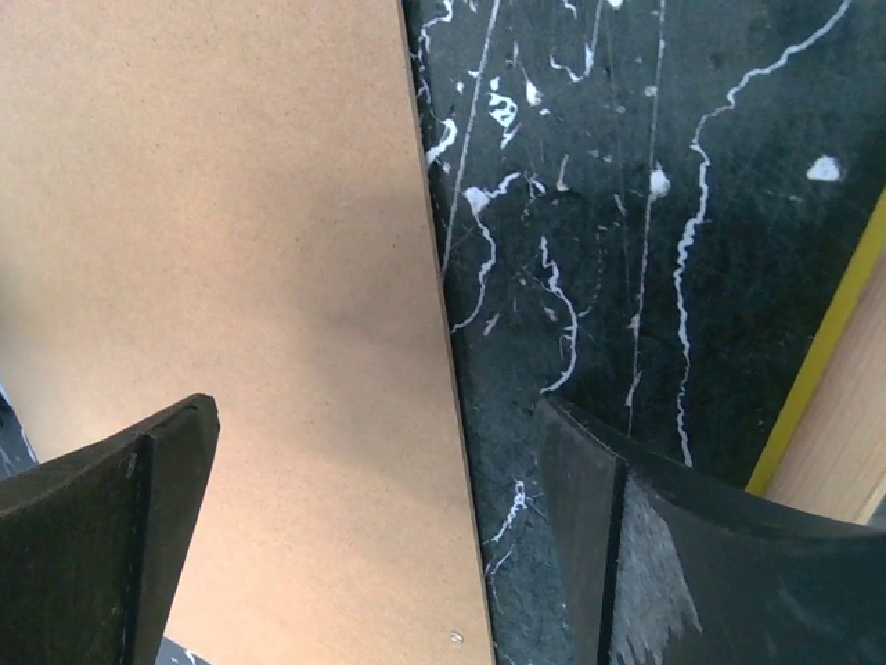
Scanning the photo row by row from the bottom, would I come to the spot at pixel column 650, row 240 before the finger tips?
no
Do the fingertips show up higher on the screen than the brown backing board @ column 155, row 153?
no
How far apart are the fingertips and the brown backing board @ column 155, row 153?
110 mm
